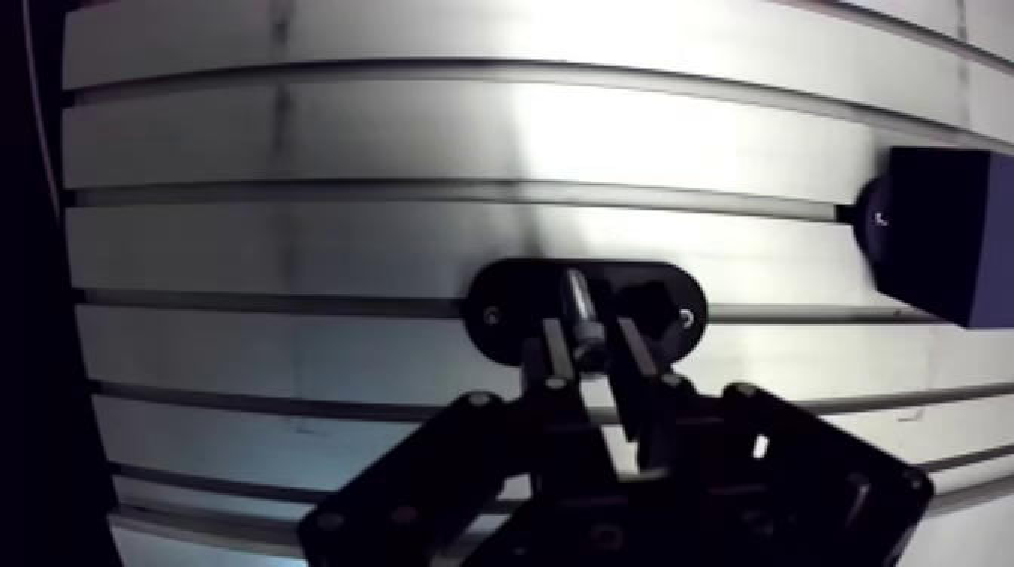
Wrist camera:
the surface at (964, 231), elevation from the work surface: 5.9 centimeters.
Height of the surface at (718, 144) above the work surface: 0.0 centimeters.
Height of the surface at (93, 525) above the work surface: 1.9 centimeters.
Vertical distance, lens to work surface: 23.7 centimeters.
